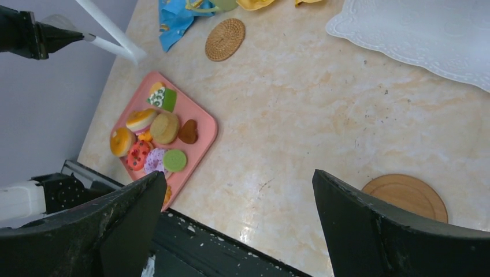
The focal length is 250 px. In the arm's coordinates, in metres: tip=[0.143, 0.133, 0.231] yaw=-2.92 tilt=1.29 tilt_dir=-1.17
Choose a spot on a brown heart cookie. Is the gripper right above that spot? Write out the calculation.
Brown heart cookie: pixel (188, 133)
Going straight down, the gripper lands at: (330, 207)
Offset right in the picture: about -0.252 m
Offset up in the picture: about 0.155 m
Picture right, in the arm's axes = (cos(yaw), sin(yaw)) = (cos(-2.92), sin(-2.92)) = (-0.976, -0.220)
Picture up, in the arm's axes = (-sin(yaw), cos(yaw)) = (0.220, -0.976)
Move = offset right * picture right + offset up * picture up = -0.252 * (-0.976, -0.220) + 0.155 * (0.220, -0.976) = (0.280, -0.096) m
New position = tip + move = (0.143, 0.133) + (0.280, -0.096) = (0.423, 0.037) m
Distance to move = sqrt(0.280^2 + (-0.096)^2) = 0.296 m
Lined up (within 0.02 m)? 0.296 >= 0.02, so no
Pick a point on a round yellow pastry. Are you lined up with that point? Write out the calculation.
Round yellow pastry: pixel (166, 125)
Going straight down, the gripper lands at: (330, 207)
Offset right in the picture: about -0.285 m
Offset up in the picture: about 0.169 m
Picture right, in the arm's axes = (cos(yaw), sin(yaw)) = (cos(-2.92), sin(-2.92)) = (-0.976, -0.220)
Picture up, in the arm's axes = (-sin(yaw), cos(yaw)) = (0.220, -0.976)
Move = offset right * picture right + offset up * picture up = -0.285 * (-0.976, -0.220) + 0.169 * (0.220, -0.976) = (0.315, -0.102) m
New position = tip + move = (0.143, 0.133) + (0.315, -0.102) = (0.458, 0.031) m
Distance to move = sqrt(0.315^2 + (-0.102)^2) = 0.331 m
Lined up (within 0.02 m)? 0.331 >= 0.02, so no
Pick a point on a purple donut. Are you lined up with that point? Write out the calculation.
Purple donut: pixel (153, 164)
Going straight down, the gripper lands at: (330, 207)
Offset right in the picture: about -0.326 m
Offset up in the picture: about 0.099 m
Picture right, in the arm's axes = (cos(yaw), sin(yaw)) = (cos(-2.92), sin(-2.92)) = (-0.976, -0.220)
Picture up, in the arm's axes = (-sin(yaw), cos(yaw)) = (0.220, -0.976)
Move = offset right * picture right + offset up * picture up = -0.326 * (-0.976, -0.220) + 0.099 * (0.220, -0.976) = (0.340, -0.025) m
New position = tip + move = (0.143, 0.133) + (0.340, -0.025) = (0.483, 0.108) m
Distance to move = sqrt(0.340^2 + (-0.025)^2) = 0.341 m
Lined up (within 0.02 m)? 0.341 >= 0.02, so no
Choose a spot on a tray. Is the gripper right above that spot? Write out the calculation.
Tray: pixel (188, 109)
Going straight down, the gripper lands at: (330, 207)
Offset right in the picture: about -0.264 m
Offset up in the picture: about 0.212 m
Picture right, in the arm's axes = (cos(yaw), sin(yaw)) = (cos(-2.92), sin(-2.92)) = (-0.976, -0.220)
Picture up, in the arm's axes = (-sin(yaw), cos(yaw)) = (0.220, -0.976)
Move = offset right * picture right + offset up * picture up = -0.264 * (-0.976, -0.220) + 0.212 * (0.220, -0.976) = (0.304, -0.149) m
New position = tip + move = (0.143, 0.133) + (0.304, -0.149) = (0.447, -0.016) m
Distance to move = sqrt(0.304^2 + (-0.149)^2) = 0.339 m
Lined up (within 0.02 m)? 0.339 >= 0.02, so no
